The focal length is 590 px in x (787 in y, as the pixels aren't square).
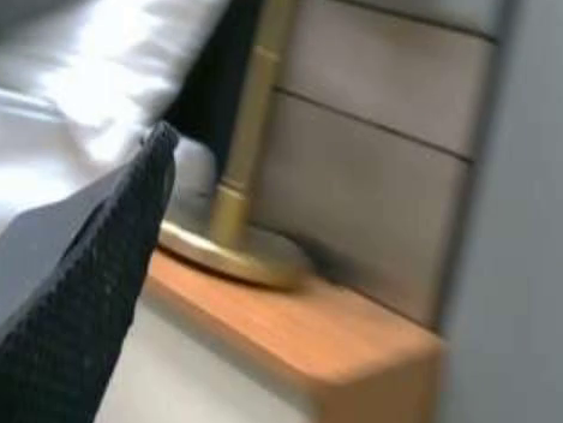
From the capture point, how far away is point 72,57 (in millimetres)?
807

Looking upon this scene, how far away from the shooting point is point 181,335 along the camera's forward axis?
603 mm

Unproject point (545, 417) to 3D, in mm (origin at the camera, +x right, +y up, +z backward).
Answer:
(321, -189, -673)

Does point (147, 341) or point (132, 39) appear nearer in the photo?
point (147, 341)

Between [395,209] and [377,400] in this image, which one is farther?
[395,209]

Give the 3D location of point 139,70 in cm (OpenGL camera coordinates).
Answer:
(-19.0, 14.8, -84.7)

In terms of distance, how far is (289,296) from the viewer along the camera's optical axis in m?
0.72

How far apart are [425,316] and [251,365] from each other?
31.5cm

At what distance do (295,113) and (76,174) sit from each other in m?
0.33

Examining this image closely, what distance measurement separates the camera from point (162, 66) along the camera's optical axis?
870mm

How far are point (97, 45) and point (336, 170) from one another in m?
0.35

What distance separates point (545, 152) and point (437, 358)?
0.25 m

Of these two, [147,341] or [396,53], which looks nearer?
[147,341]

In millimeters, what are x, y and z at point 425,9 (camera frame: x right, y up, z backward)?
(203, 214, -791)

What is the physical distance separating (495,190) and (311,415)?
0.35 metres

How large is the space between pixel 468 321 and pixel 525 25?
0.30m

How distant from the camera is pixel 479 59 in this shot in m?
0.74

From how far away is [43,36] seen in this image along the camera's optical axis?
2.679ft

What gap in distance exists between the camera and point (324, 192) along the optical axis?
88.7 centimetres

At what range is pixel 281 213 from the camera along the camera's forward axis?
937mm

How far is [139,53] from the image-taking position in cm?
84.7
